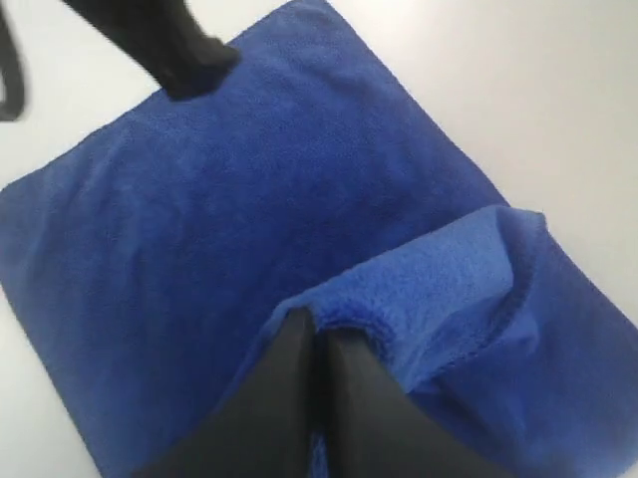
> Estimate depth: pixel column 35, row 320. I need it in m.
0.307 meters
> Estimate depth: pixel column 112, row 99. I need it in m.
0.353 meters
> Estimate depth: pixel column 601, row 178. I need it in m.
0.318 meters
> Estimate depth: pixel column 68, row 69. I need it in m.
0.361 meters
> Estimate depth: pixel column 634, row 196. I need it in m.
0.313 meters
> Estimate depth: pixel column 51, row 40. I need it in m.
0.369 meters
